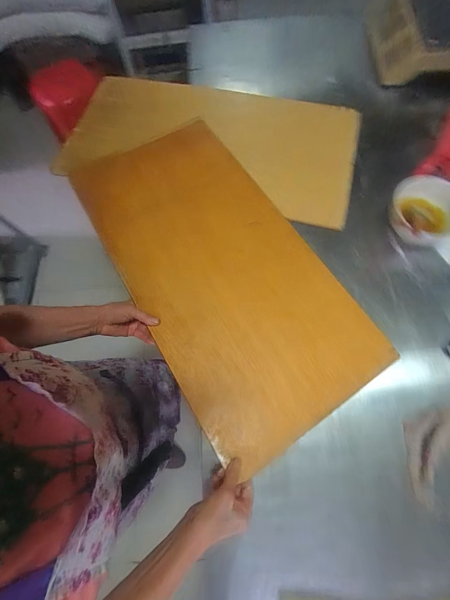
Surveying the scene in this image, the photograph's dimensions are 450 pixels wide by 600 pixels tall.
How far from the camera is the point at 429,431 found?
0.503 m

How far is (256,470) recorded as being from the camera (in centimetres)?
43.9

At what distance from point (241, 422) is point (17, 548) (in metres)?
0.333

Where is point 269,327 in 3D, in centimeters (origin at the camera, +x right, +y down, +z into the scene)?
(9.1, 5.7, 55.3)

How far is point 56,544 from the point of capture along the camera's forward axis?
214 millimetres

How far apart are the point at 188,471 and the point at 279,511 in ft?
2.898

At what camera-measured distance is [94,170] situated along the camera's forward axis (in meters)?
0.734

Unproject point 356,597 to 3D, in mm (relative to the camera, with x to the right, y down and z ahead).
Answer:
(209, 472, 432)

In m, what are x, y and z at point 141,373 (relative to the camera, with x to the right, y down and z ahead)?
(-0.196, 0.173, 0.635)

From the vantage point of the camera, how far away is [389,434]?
0.521m

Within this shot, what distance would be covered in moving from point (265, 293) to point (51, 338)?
1.350 feet

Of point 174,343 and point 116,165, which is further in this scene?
point 116,165

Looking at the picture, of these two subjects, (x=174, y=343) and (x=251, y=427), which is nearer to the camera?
(x=251, y=427)

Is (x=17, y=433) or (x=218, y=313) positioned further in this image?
(x=218, y=313)

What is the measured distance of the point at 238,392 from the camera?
1.633 ft

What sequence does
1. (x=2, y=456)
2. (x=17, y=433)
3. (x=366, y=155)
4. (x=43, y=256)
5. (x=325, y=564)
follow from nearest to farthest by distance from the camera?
(x=2, y=456), (x=17, y=433), (x=325, y=564), (x=366, y=155), (x=43, y=256)

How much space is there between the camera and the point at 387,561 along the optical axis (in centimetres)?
44.6

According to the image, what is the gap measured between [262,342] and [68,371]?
34.2 cm

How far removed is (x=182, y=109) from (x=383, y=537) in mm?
1195

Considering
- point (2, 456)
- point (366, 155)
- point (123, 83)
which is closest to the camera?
point (2, 456)

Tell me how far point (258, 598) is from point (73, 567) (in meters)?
0.391

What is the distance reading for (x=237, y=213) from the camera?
654 millimetres

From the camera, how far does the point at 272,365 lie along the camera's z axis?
0.524 m
